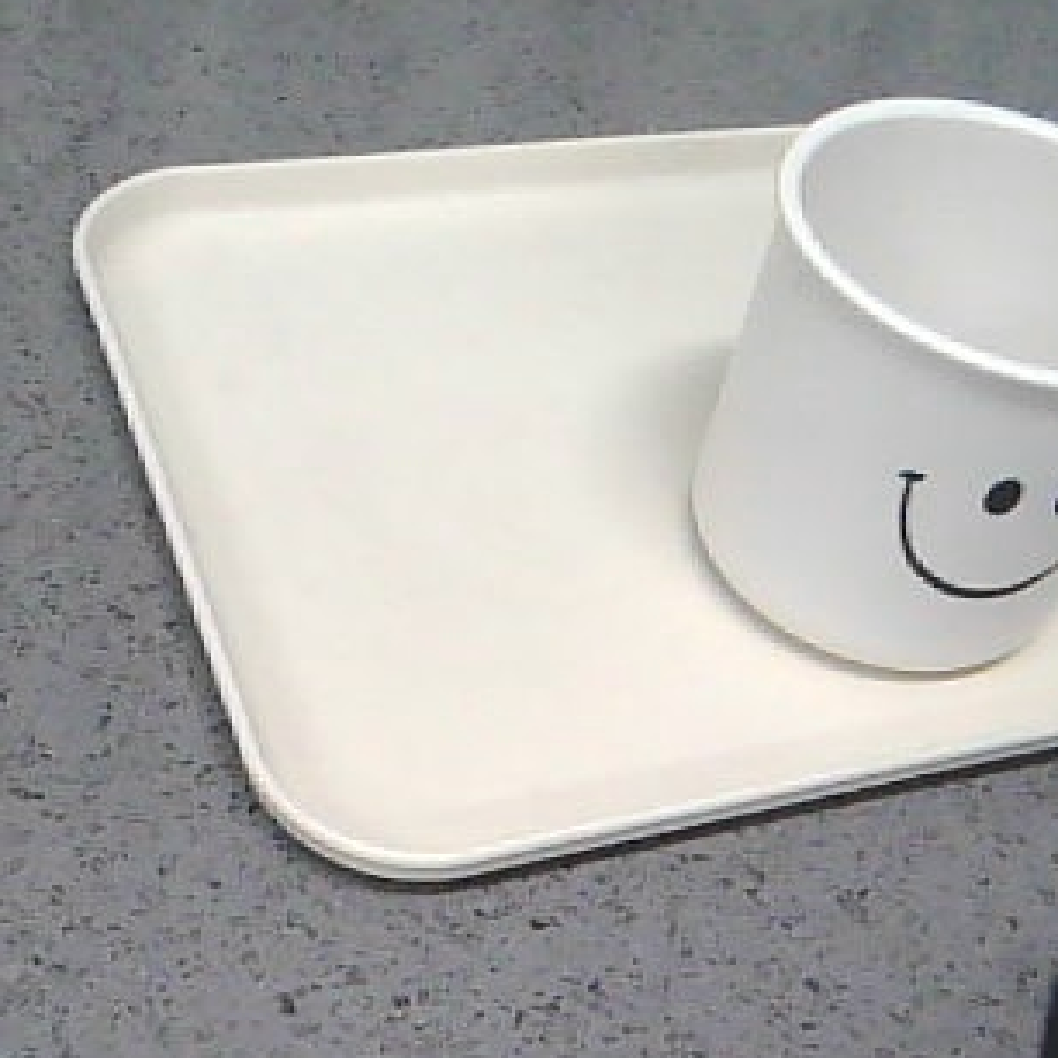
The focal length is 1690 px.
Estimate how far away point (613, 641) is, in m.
0.364
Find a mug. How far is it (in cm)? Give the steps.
Position in the image: (997, 316)
Edge pixels: (902, 667), (1054, 124)
Span in the image = sqrt((1054 - 902)^2 + (667 - 124)^2) = 564 px
Real span: about 11.7 cm
Depth = focal length * real span / span in the image = 1690 * 11.7 / 564 = 35.1 cm
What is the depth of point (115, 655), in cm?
34.3
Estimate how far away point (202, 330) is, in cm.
40.7
